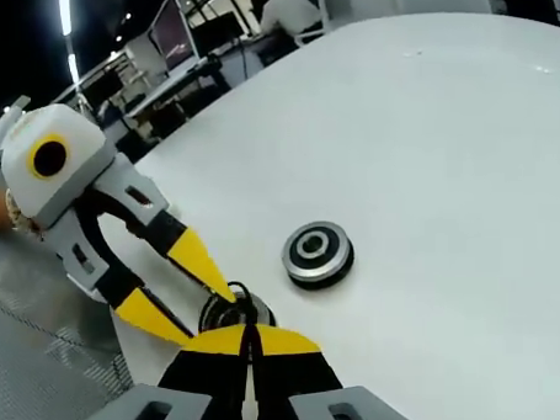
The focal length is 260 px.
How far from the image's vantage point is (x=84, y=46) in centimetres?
283.4

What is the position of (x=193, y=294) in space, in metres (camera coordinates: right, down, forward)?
(-0.066, 0.068, 0.189)

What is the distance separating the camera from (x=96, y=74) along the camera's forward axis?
12.264 ft

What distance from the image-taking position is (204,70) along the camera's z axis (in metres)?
0.66

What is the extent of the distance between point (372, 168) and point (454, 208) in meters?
0.08

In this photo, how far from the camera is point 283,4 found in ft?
5.02

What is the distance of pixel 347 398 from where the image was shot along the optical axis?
53 mm

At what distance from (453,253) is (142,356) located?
0.747 feet

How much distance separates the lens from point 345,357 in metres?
0.12

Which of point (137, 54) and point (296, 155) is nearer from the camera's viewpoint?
point (296, 155)

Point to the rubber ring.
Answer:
(238, 301)

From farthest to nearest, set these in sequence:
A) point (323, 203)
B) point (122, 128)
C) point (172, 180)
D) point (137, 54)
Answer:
1. point (137, 54)
2. point (122, 128)
3. point (172, 180)
4. point (323, 203)

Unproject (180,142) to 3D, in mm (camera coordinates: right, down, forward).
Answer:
(-206, -140, 500)

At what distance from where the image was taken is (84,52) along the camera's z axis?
3.00m

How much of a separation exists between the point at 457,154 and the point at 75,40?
4.87m

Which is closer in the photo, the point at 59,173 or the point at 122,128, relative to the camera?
the point at 59,173

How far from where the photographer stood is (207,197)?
0.29 meters

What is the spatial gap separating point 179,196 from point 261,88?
0.36 m
